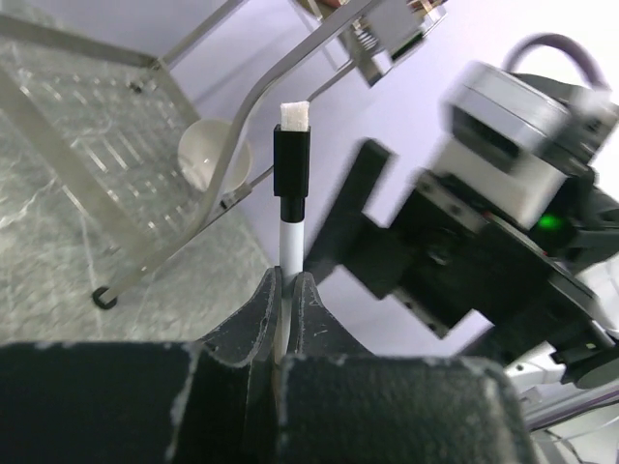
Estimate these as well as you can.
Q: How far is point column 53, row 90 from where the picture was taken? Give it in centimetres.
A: 48.0
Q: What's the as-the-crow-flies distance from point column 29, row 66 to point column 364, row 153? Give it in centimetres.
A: 48.3
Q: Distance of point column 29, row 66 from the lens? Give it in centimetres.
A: 46.3
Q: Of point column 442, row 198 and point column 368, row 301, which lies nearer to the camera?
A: point column 442, row 198
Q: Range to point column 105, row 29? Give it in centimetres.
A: 66.7
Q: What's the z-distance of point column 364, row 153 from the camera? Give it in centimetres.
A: 20.6
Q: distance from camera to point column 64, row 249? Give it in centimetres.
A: 36.2
